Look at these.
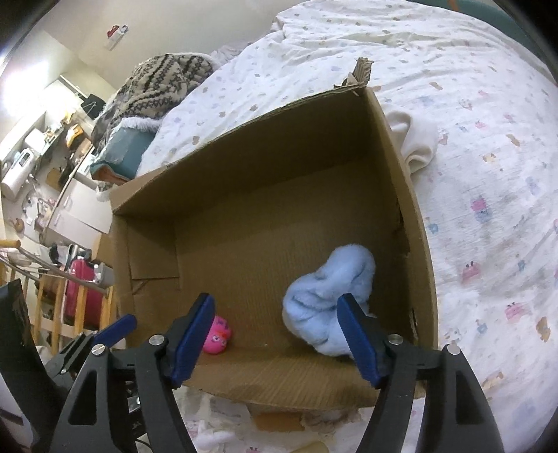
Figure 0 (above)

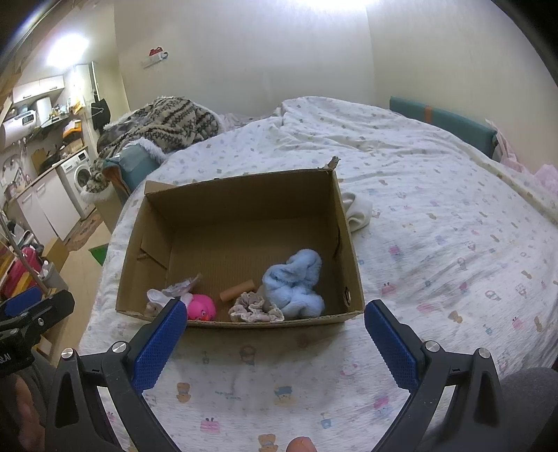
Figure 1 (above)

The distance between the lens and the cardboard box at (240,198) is 31 centimetres.
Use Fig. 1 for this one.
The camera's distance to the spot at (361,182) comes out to 50 centimetres.
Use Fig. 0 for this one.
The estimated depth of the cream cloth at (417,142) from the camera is 17 centimetres.
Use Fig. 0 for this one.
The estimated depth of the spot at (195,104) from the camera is 60 centimetres.
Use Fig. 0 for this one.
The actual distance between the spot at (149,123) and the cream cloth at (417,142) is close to 70 centimetres.
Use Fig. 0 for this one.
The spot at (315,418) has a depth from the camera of 13 centimetres.
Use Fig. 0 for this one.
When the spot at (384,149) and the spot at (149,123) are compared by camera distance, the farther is the spot at (149,123).
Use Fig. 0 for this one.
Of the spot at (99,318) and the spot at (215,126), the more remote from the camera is the spot at (99,318).
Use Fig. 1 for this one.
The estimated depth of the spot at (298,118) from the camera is 110 centimetres.
